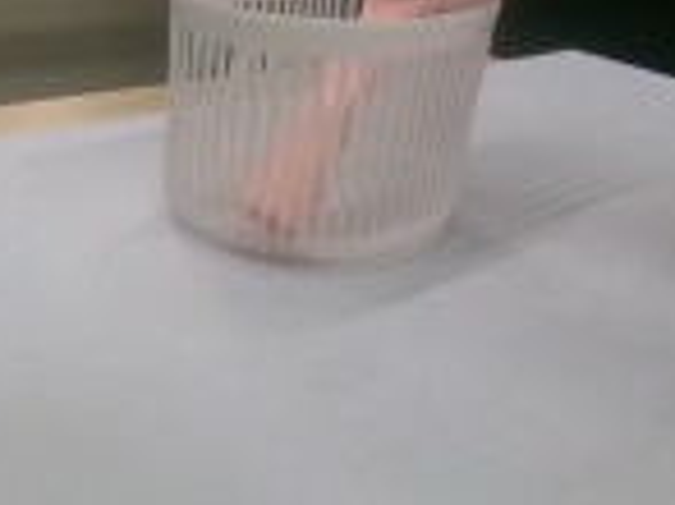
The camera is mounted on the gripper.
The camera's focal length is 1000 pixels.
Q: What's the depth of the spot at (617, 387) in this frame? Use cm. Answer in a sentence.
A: The spot at (617, 387) is at a depth of 33.2 centimeters.
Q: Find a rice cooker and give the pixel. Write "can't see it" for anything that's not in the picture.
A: can't see it
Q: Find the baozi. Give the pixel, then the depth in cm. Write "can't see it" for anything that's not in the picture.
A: can't see it
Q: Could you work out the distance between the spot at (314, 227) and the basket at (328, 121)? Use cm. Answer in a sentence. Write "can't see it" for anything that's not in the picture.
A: The distance from the spot at (314, 227) to the basket at (328, 121) is 4.1 centimeters.
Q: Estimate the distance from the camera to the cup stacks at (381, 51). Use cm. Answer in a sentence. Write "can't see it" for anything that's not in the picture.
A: can't see it
